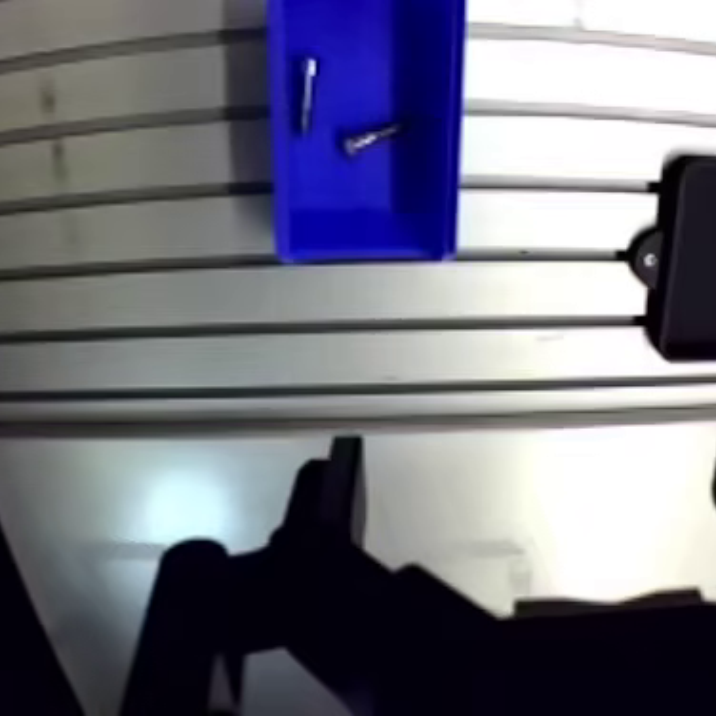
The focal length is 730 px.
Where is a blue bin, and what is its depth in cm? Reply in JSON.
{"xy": [364, 208], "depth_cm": 46.4}
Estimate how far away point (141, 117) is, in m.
0.433
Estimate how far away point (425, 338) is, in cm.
51.2
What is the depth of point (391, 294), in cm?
49.6
